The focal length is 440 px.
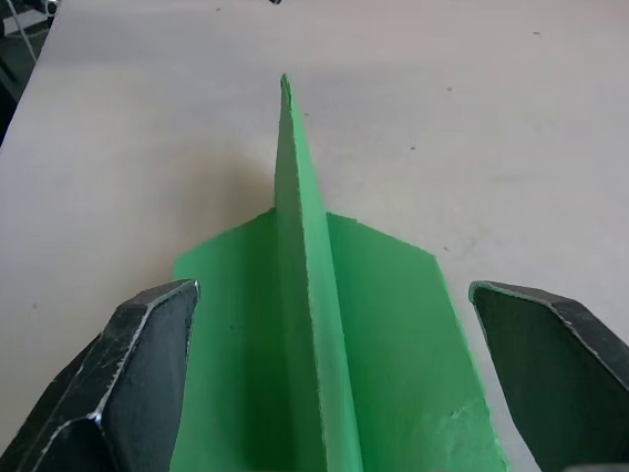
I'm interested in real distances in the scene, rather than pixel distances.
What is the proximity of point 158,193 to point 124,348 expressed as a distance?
0.377 feet

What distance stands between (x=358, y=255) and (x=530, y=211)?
0.07 m

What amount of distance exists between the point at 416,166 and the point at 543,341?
12.0cm

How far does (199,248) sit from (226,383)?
54 millimetres

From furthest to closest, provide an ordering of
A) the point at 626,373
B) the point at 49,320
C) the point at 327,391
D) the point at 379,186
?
the point at 379,186
the point at 49,320
the point at 327,391
the point at 626,373

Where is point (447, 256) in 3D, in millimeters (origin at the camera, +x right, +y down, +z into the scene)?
(48, 7, 155)

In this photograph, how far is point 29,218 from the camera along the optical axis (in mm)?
160

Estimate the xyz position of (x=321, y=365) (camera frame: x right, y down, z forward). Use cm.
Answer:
(0.2, 2.9, 9.6)

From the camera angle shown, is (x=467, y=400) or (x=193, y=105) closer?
(x=467, y=400)

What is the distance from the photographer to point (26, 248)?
0.15 m

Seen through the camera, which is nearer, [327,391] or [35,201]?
[327,391]

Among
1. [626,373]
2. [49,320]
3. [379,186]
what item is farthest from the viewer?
[379,186]

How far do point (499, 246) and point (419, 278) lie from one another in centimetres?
3.8

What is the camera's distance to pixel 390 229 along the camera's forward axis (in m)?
0.16

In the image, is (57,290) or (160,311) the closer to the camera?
(160,311)

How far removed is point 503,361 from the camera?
92mm

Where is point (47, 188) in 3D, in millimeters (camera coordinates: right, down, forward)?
(-107, -19, 171)

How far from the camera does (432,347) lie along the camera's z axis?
12.5cm

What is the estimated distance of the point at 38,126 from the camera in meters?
0.20

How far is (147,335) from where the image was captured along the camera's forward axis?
7.1 centimetres

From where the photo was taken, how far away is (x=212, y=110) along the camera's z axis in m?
0.21

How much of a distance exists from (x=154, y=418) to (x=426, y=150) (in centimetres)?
15.8

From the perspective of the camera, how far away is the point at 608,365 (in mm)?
62
